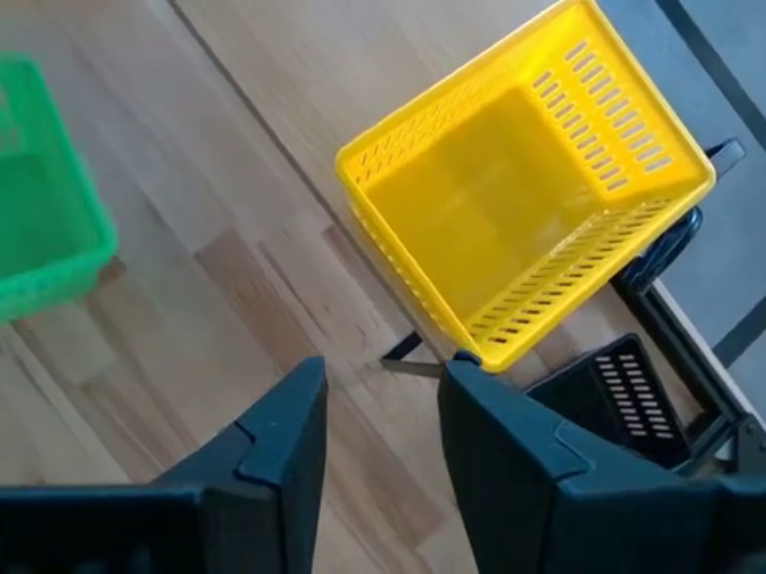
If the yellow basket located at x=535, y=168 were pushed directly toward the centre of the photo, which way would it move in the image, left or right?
Left.
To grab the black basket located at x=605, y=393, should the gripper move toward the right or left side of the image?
Right.
